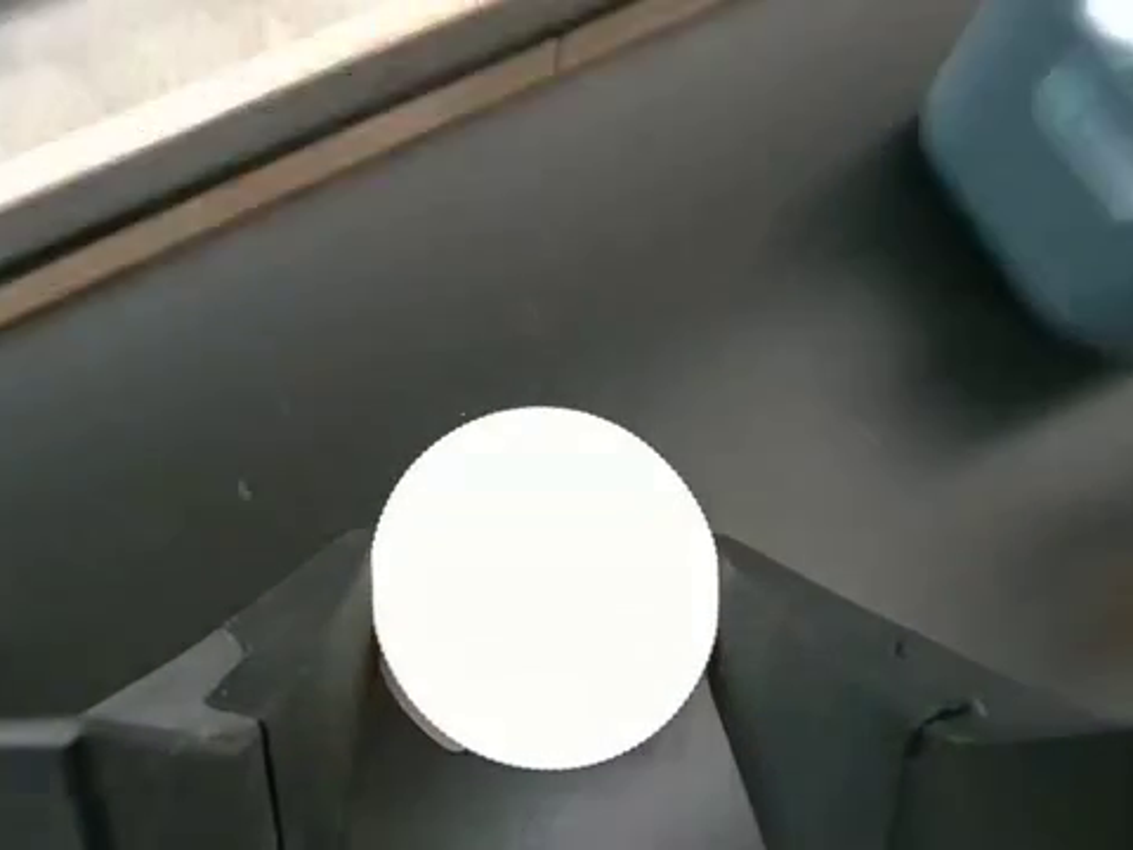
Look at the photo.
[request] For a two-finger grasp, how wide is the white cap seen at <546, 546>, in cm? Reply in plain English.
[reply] The span of the white cap seen at <546, 546> from edge to edge is 4.1 cm.
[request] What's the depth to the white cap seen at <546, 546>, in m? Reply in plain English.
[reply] The white cap seen at <546, 546> sits 0.093 m from the camera.
